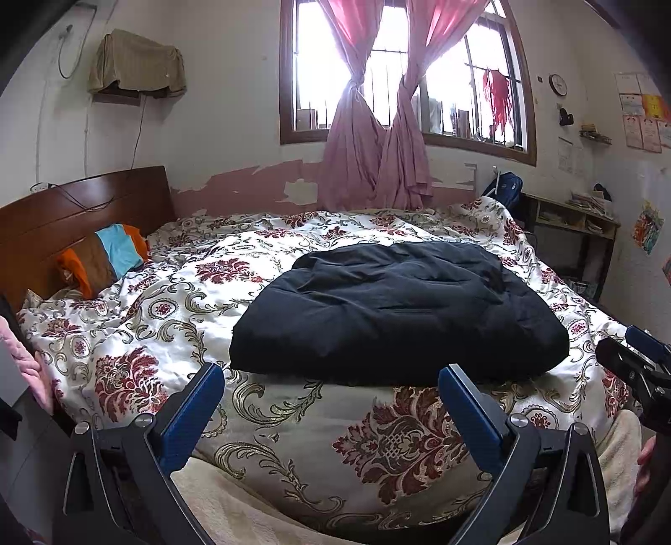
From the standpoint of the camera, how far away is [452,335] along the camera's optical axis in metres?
0.287

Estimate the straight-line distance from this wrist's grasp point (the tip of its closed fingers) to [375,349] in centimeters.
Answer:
16.7

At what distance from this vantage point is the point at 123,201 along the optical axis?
41.18 inches

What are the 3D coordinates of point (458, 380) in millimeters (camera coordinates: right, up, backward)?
(50, -35, -89)

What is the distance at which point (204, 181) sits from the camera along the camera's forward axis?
4.985 feet

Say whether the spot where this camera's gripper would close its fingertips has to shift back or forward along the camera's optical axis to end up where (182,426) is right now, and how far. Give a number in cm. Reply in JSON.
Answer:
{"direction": "back", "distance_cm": 6.1}

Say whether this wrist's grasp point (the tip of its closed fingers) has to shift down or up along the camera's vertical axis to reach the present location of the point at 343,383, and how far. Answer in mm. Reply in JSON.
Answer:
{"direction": "down", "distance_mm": 80}

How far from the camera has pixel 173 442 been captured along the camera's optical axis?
0.062 m

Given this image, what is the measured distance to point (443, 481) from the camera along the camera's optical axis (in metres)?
0.226

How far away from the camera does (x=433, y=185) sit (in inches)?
56.89

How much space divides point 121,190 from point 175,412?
160.5cm

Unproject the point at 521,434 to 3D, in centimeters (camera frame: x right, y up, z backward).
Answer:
(5.6, -4.2, -5.2)

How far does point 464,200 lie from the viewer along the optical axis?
1.463 m

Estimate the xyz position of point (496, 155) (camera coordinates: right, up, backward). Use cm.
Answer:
(111.0, 91.8, -129.9)

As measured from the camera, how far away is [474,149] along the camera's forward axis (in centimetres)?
131.0

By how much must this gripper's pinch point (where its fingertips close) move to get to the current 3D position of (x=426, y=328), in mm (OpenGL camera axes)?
(113, -9, -161)

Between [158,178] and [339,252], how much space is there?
1.649 m

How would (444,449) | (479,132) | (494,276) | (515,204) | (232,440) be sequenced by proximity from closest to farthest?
(444,449)
(232,440)
(494,276)
(515,204)
(479,132)

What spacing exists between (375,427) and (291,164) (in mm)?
1559

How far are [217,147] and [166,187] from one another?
46.3 cm

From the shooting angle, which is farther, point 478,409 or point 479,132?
point 479,132

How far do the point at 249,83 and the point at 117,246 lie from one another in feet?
4.187

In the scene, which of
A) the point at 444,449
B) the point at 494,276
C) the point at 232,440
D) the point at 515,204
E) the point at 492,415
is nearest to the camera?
the point at 492,415

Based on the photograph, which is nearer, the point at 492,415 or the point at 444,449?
the point at 492,415

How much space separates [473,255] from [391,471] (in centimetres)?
38.6

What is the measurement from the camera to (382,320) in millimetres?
300

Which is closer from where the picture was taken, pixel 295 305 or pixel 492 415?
pixel 492 415
